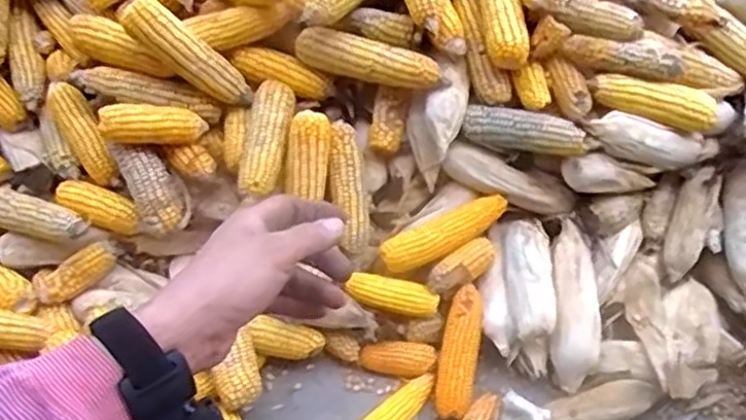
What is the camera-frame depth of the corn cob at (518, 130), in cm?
87.6
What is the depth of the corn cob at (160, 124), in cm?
86.9
